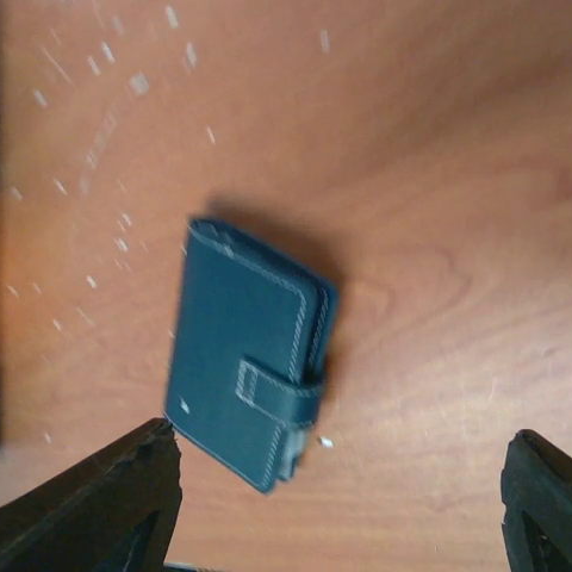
The straight-line distance between the gripper tips and the dark blue wallet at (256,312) is 9 centimeters.
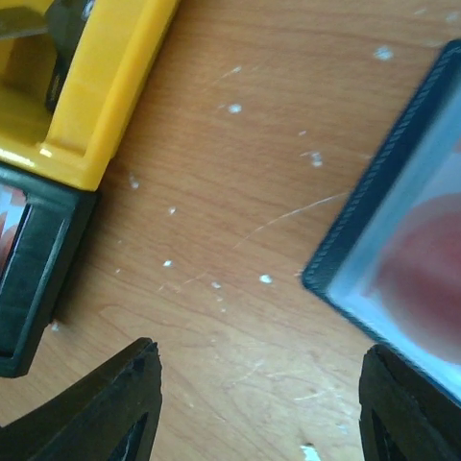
The straight-line distance between the gripper tips and the yellow bin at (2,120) is 18 centimeters.
